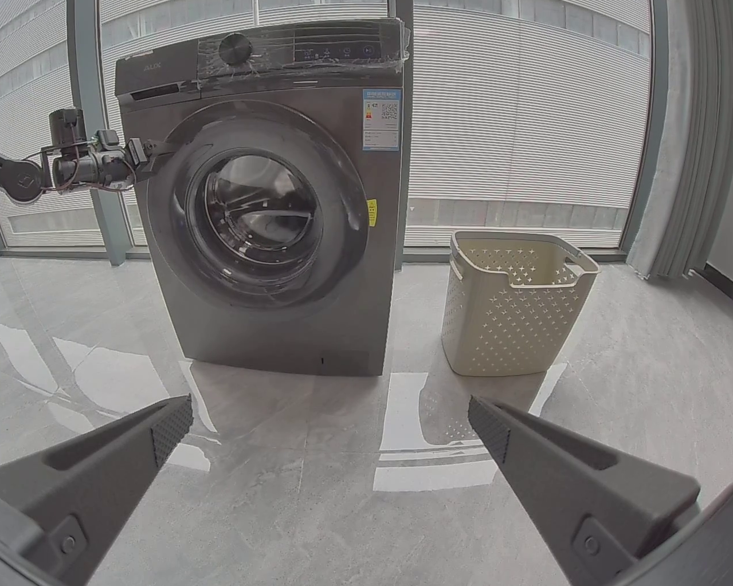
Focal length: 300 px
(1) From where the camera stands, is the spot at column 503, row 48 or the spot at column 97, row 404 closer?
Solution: The spot at column 97, row 404.
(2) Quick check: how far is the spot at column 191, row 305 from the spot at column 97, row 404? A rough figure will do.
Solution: 42 cm.
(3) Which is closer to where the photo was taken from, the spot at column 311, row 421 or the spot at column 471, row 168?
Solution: The spot at column 311, row 421.
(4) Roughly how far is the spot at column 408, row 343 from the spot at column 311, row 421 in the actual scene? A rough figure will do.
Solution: 40 cm.
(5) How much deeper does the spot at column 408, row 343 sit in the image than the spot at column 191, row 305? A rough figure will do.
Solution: 27 cm.
